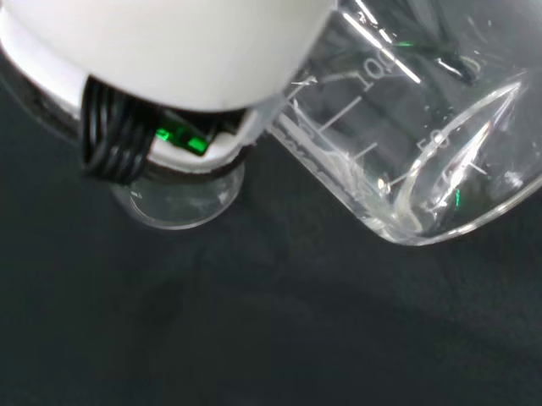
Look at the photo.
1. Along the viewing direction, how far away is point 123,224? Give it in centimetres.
24.8 centimetres
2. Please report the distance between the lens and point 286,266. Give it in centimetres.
23.5 centimetres
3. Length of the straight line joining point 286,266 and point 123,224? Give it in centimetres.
8.1 centimetres
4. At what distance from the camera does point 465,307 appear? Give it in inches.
8.8 inches
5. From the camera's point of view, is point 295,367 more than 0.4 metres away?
nope
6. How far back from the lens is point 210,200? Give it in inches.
9.9 inches
